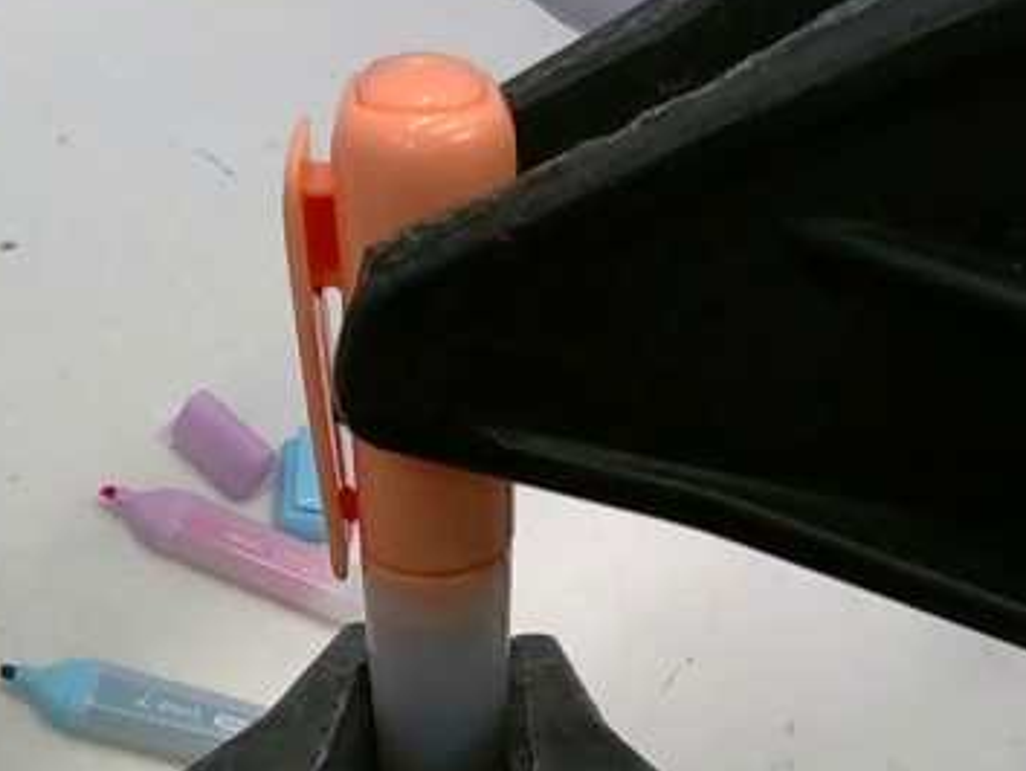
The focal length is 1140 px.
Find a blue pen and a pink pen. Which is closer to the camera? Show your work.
Blue pen: at (114, 705), depth: about 36.7 cm
Pink pen: at (184, 526), depth: about 41.0 cm
Depths: 36.7 < 41.0
Answer: blue pen
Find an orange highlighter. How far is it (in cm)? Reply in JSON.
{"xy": [421, 140], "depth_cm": 8.6}
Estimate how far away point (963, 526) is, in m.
0.09
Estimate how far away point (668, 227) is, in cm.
8.0
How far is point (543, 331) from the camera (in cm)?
8.4
